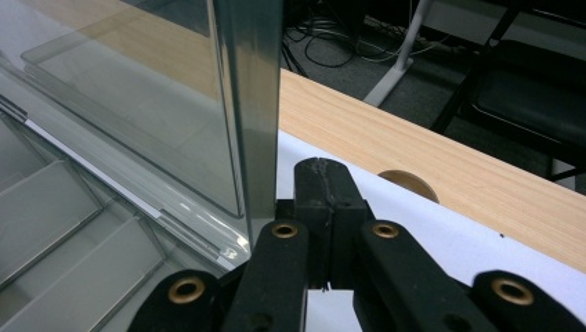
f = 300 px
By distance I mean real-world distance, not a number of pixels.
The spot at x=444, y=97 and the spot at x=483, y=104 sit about 775 mm from each other.
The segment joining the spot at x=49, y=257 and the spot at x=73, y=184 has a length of 39 mm.
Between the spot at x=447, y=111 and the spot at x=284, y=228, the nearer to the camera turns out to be the spot at x=284, y=228.
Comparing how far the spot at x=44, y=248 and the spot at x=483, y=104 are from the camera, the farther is the spot at x=483, y=104.
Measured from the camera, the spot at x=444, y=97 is 1393 mm away.
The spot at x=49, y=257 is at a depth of 144 mm.
